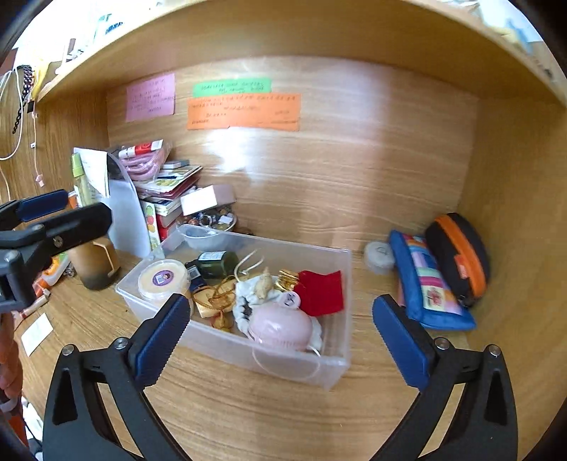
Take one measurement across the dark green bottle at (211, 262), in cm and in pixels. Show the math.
True size ≈ 3.9 cm
Edges: (210, 252), (215, 279)
Size in pixels = √((215 - 210)² + (279 - 252)²) = 27 px
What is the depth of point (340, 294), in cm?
22.5
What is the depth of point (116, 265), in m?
0.264
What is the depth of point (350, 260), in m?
0.257
